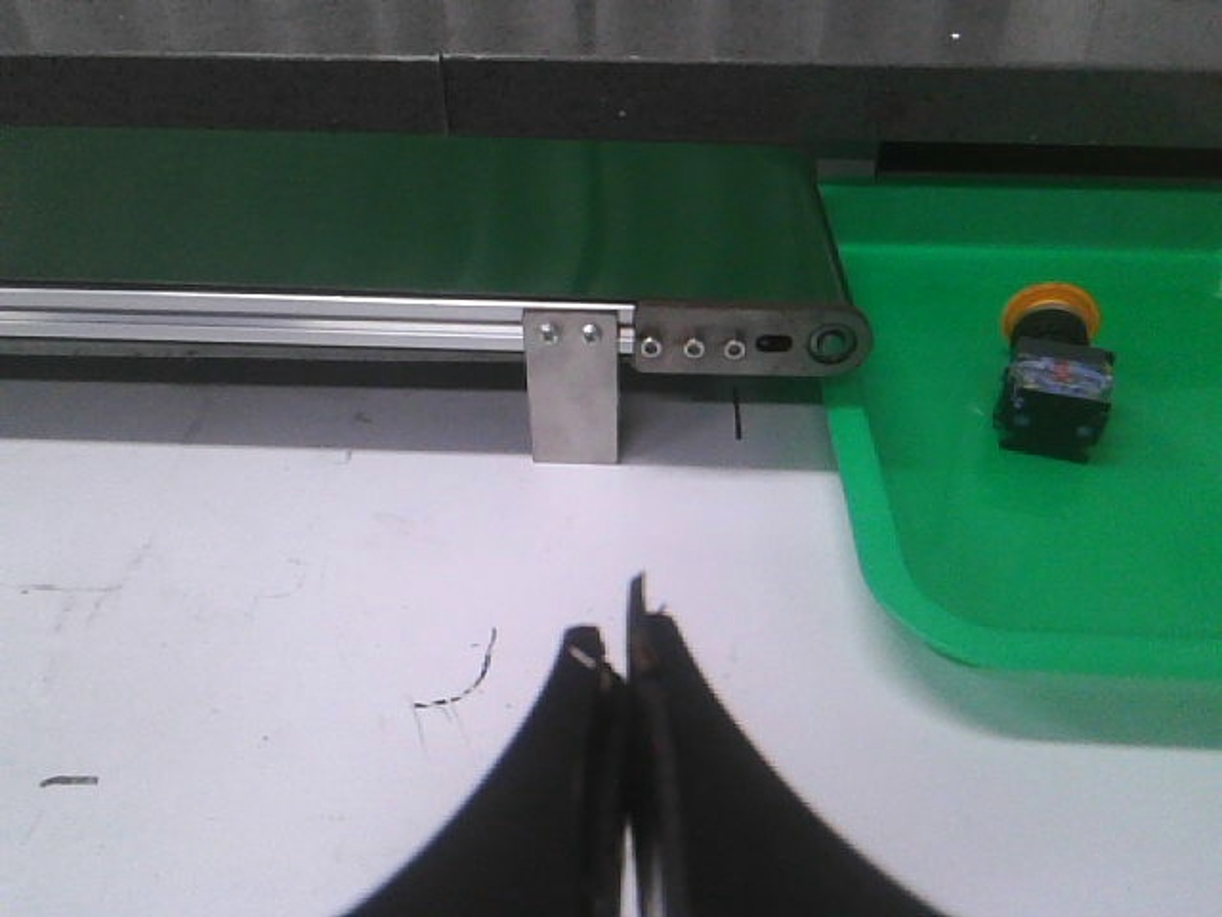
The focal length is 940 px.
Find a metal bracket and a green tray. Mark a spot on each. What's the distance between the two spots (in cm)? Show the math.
Metal bracket: at (569, 344), depth ≈ 33.1 cm
Green tray: at (1024, 562), depth ≈ 32.0 cm
Offset across the image ≈ 17.1 cm
Depth offset = 33.1 - 32.0 = 1.1 cm
Total distance = √(offset across the image² + depth offset²) = √(17.1² + 1.1²) = 17.1 cm
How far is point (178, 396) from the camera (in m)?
0.40
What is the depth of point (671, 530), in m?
0.34
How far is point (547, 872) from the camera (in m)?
0.07
